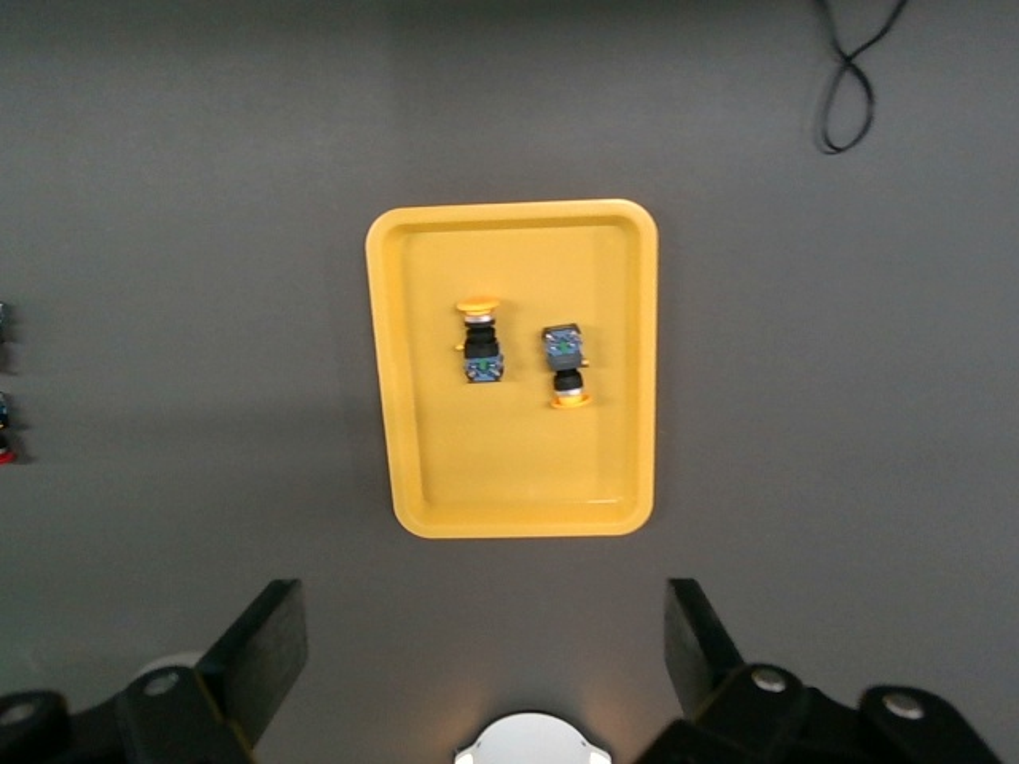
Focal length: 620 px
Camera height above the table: 23.8in.
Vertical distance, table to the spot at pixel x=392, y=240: 0.7in.
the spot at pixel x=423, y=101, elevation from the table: 0.0in.
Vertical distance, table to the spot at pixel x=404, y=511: 0.9in.
